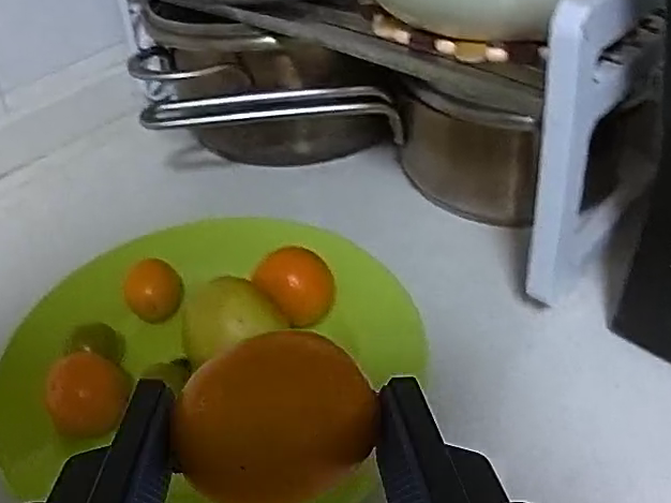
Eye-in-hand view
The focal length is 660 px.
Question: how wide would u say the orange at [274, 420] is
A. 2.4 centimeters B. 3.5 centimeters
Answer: B.

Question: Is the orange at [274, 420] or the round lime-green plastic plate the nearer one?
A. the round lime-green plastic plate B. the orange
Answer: B.

